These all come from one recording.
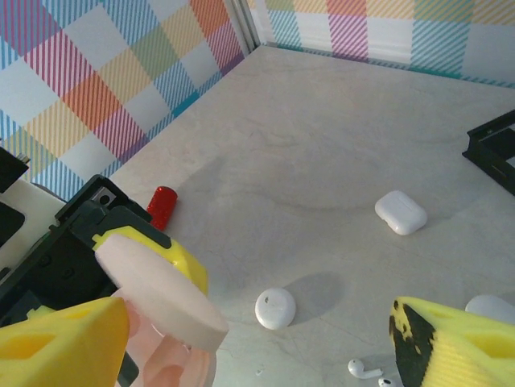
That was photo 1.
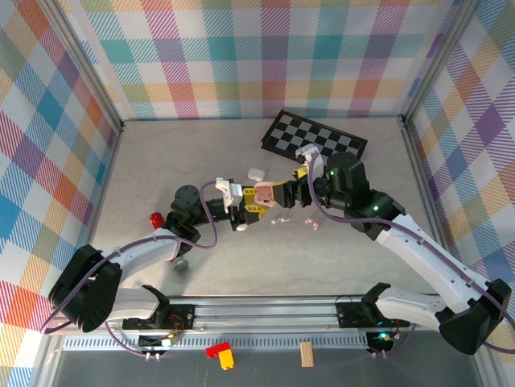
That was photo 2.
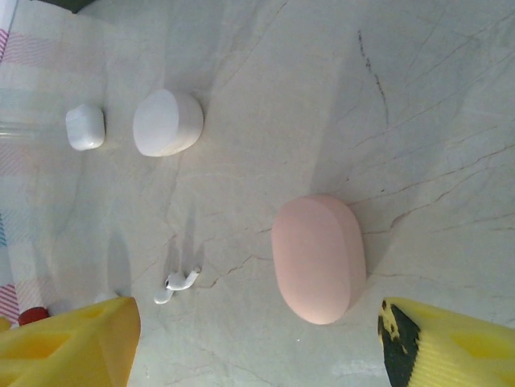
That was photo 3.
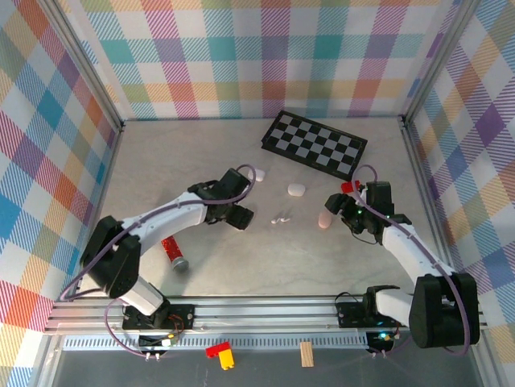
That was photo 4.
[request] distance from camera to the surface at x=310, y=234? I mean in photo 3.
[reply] 14.3 centimetres
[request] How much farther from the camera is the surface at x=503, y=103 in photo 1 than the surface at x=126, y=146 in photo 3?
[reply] 16.6 centimetres
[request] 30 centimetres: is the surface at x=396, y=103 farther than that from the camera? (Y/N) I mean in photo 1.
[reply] Y
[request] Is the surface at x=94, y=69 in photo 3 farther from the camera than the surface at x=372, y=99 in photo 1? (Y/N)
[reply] N
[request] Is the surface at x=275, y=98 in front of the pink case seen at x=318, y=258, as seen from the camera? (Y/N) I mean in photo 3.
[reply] N
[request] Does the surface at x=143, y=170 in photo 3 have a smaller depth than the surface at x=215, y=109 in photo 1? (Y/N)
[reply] Y
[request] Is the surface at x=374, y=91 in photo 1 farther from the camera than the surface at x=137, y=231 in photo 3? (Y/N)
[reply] Y
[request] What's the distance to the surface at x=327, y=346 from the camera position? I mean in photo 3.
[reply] 17.2 centimetres
